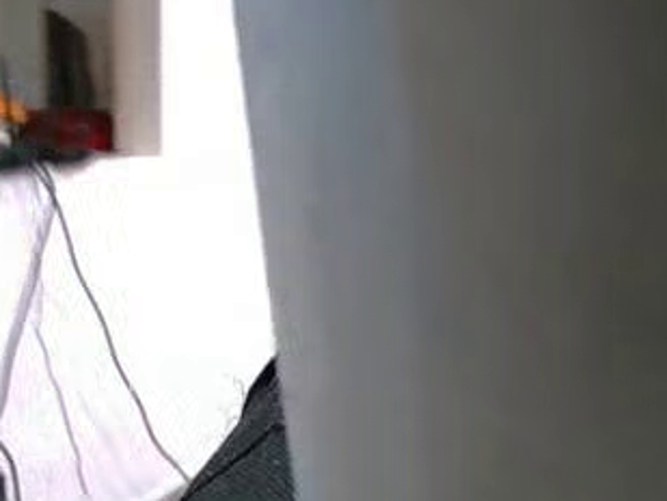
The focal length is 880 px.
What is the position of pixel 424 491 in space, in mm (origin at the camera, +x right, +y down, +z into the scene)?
(6, 15, 55)

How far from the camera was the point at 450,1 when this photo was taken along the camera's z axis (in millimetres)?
43

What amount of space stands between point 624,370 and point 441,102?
0.02m

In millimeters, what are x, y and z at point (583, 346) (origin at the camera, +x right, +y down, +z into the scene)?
(14, 5, 47)

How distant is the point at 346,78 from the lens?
0.158 ft

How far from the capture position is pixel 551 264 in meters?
0.05

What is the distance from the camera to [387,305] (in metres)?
0.05

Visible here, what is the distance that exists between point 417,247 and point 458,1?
0.045 feet

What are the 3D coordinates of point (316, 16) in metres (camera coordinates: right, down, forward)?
(-0.001, -0.013, 0.048)

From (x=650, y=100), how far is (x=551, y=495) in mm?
25

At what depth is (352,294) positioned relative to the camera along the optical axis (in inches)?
2.09

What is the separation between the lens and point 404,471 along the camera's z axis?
0.181 feet

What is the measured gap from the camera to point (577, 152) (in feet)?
0.14

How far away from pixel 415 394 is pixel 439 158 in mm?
15

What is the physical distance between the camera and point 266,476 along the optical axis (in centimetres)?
7.8

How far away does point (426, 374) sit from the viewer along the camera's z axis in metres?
0.05
